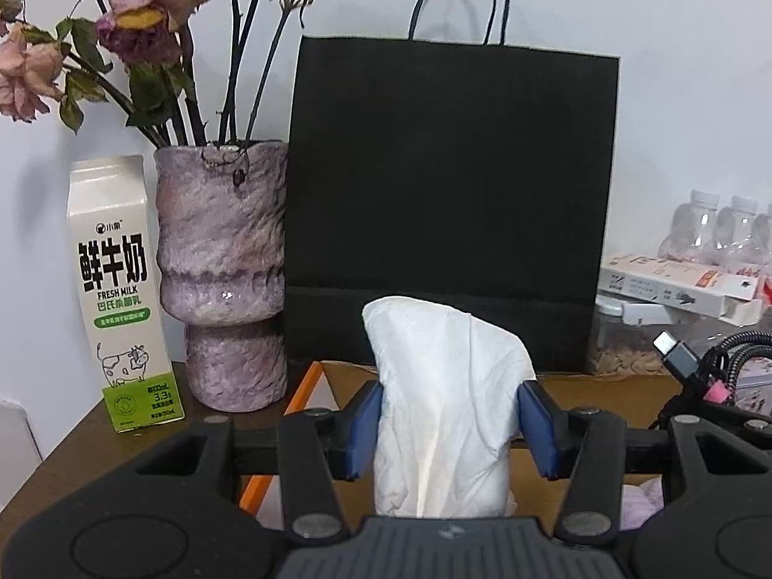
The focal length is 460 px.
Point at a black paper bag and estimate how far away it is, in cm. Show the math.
Location: (450, 200)
Opposite edges: (286, 197), (606, 213)
Span in the image = sqrt((606 - 286)^2 + (213 - 197)^2) = 320 px
Physical span ≈ 24.9 cm
Depth = focal length * physical span / span in the image = 460 * 24.9 / 320 = 35.8 cm
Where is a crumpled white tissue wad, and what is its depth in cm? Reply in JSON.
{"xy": [450, 392], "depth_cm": 14.6}
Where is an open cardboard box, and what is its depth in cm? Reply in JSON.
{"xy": [598, 392], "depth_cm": 36.3}
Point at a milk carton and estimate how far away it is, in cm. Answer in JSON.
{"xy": [123, 299], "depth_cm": 30.1}
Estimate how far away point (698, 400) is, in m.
0.143
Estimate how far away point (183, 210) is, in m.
0.311
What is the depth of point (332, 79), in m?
0.317
